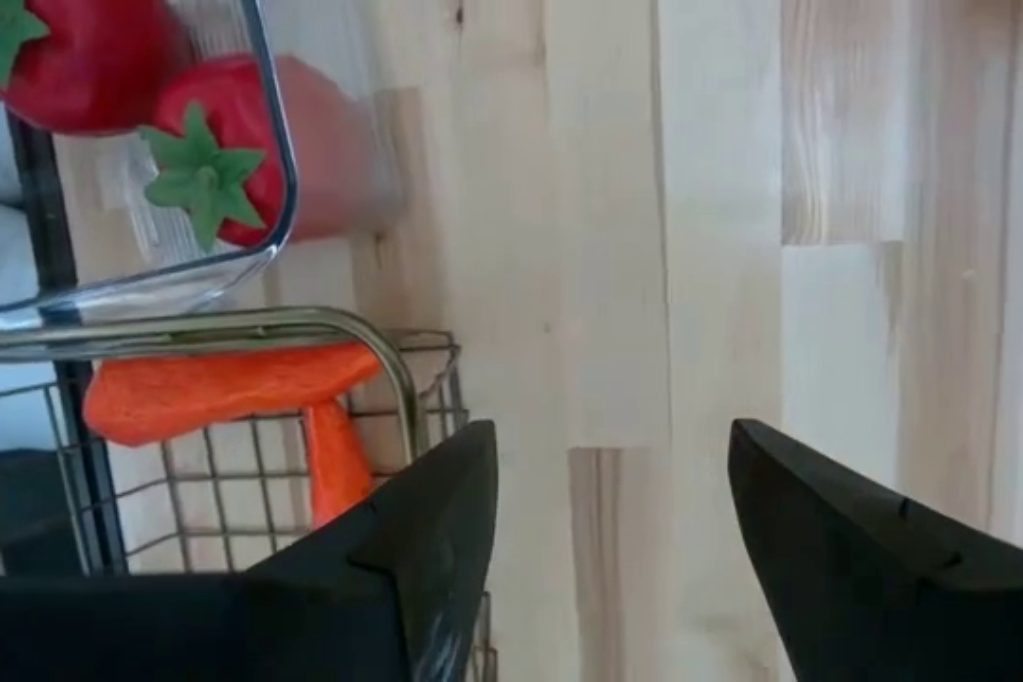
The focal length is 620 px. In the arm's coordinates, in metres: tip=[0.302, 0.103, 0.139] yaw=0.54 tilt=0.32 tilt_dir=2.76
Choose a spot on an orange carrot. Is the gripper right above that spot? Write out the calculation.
Orange carrot: at (341, 476)
Where the gripper would land: (654, 356)
Gap right in the image ≈ -0.127 m
Gap up in the image ≈ -0.051 m
Image right, in the arm's axes = (cos(yaw), sin(yaw)) = (cos(0.54), sin(0.54)) = (0.858, 0.514)
Image up, in the arm's axes = (-sin(yaw), cos(yaw)) = (-0.514, 0.858)
Move = gap right × image right + gap up × image up = -0.127 × (0.858, 0.514) + (-0.051) × (-0.514, 0.858) = (-0.083, -0.109) m
Target = tip + move = (0.302, 0.103) + (-0.083, -0.109) = (0.219, -0.006) m
Distance to move = √((-0.083)² + (-0.109)²) = 0.137 m
Lined up (within 0.02 m)? 0.137 ≥ 0.02, so no
